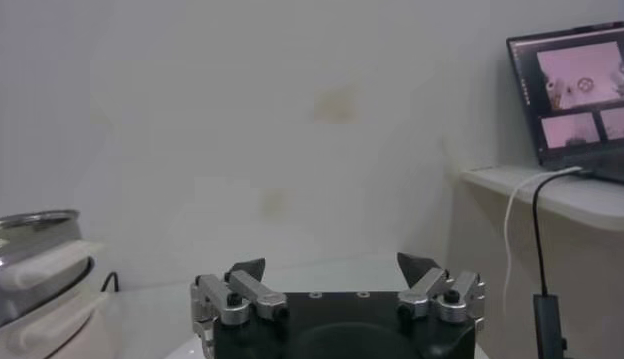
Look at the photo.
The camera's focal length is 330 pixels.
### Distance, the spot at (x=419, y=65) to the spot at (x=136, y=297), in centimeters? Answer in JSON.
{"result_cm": 73.2}

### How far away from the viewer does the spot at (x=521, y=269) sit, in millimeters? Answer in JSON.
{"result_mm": 733}

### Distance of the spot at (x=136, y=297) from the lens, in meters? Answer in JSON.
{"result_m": 0.654}

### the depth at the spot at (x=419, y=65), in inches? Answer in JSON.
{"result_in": 26.0}

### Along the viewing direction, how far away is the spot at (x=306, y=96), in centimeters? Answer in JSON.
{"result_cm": 65.3}

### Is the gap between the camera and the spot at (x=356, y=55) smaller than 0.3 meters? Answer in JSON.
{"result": false}

